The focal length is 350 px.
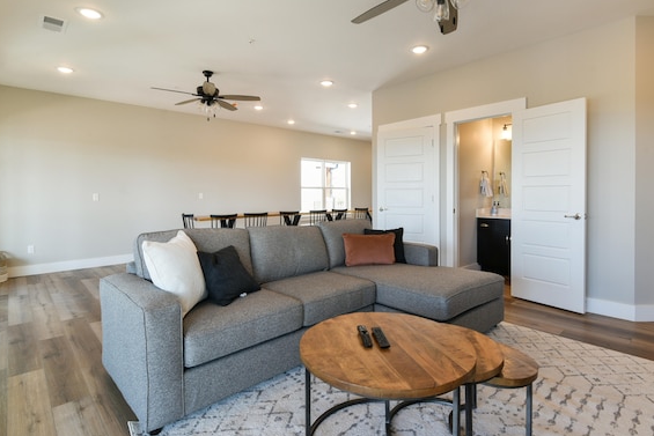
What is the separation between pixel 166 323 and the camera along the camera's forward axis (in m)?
1.74

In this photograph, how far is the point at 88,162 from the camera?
18.8ft

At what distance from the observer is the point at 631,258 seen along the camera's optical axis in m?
3.13

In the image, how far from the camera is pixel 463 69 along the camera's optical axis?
418 centimetres

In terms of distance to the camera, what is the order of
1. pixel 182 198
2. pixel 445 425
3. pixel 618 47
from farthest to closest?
pixel 182 198 > pixel 618 47 > pixel 445 425

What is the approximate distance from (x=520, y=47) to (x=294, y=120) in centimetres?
466

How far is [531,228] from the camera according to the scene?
3.64 metres

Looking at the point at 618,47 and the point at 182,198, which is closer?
the point at 618,47

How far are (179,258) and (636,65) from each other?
4.13 metres

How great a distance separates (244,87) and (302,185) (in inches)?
149

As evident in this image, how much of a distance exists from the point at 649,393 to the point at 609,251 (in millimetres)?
1673

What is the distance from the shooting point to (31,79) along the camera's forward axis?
15.7ft

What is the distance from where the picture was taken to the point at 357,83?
490 cm

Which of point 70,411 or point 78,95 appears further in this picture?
point 78,95

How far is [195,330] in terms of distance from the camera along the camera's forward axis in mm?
1863

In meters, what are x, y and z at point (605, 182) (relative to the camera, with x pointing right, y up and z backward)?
(2.67, 0.34, -3.22)

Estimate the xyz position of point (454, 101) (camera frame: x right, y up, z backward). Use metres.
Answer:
(1.61, 1.47, -4.29)

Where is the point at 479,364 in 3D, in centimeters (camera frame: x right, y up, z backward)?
(64, -62, -146)

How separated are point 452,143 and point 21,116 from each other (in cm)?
607

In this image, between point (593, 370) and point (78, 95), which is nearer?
point (593, 370)

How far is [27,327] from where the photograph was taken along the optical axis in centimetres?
324

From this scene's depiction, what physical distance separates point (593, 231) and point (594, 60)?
166 centimetres

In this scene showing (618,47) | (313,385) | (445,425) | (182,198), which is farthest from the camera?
(182,198)
